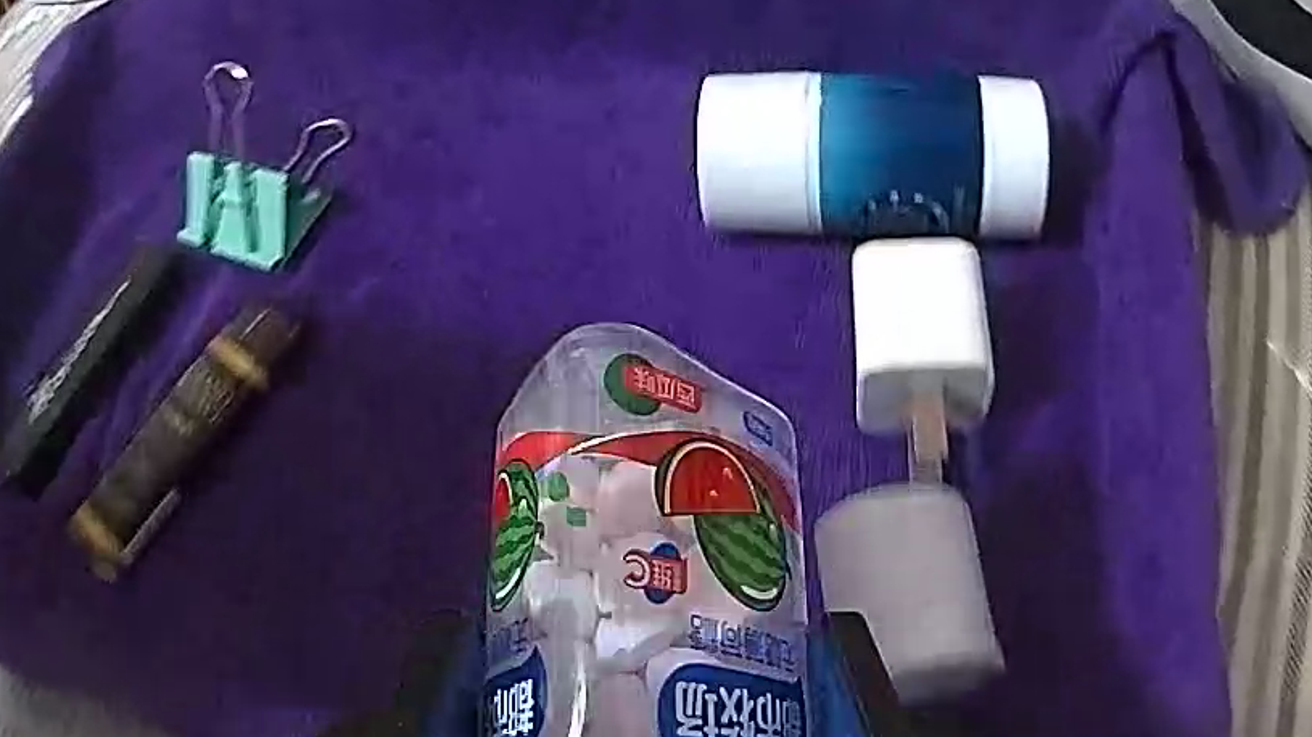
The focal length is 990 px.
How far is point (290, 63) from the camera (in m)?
0.284
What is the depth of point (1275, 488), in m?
0.179
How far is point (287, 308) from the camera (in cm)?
24.4
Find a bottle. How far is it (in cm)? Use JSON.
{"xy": [646, 515], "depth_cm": 9.8}
